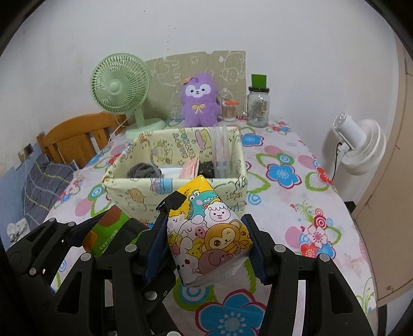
1. Please report how much more distance separates the camera from the wooden chair at column 75, row 139 than from the grey cloth at column 143, row 170. (in cm)
46.9
2. Please report how much more distance separates the camera from the spot at pixel column 91, row 72 than from the pink pack at column 189, row 169. (in cm)
22.1
3. Please report how much more distance separates the camera from the green fan at column 119, row 87 than from the patterned box at column 144, row 191. (in cm)
19.1
4. Please report how much more distance separates the camera from the spot at pixel column 177, row 195 than from the spot at pixel column 205, row 254. (in cm)
3.7
5. Depth estimate for the cartoon pack at column 209, row 232, please. (in cm)
9.1
6. Distance of the spot at pixel column 162, row 135 from the lens (cm)?
29.7
7. I'm trying to figure out if the spot at pixel column 259, row 132 or the spot at pixel column 178, row 125 is closer to the camera. Which?
spot at pixel column 259, row 132
